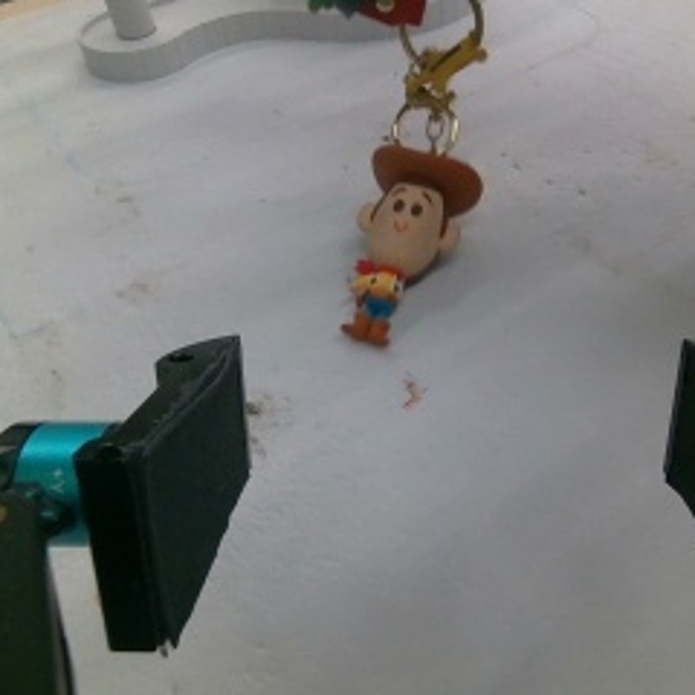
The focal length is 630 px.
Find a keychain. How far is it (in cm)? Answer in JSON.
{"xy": [430, 180], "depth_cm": 21.6}
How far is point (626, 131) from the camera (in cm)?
29.1
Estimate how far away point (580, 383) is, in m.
0.196
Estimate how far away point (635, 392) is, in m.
0.193
